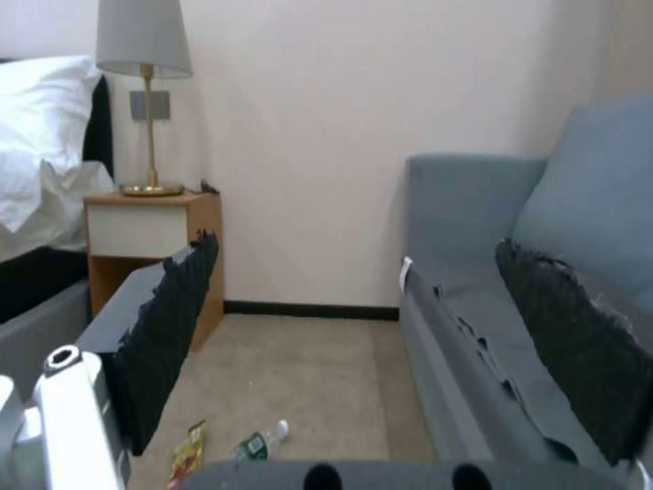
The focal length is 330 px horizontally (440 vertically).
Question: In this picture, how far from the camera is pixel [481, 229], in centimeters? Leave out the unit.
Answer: 126.1

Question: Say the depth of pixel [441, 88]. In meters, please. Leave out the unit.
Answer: 1.370

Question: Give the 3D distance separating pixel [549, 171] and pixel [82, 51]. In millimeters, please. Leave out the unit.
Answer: 1889

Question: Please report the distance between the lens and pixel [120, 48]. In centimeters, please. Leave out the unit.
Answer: 109.3

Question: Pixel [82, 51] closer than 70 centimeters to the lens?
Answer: no

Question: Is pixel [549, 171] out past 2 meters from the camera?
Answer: no

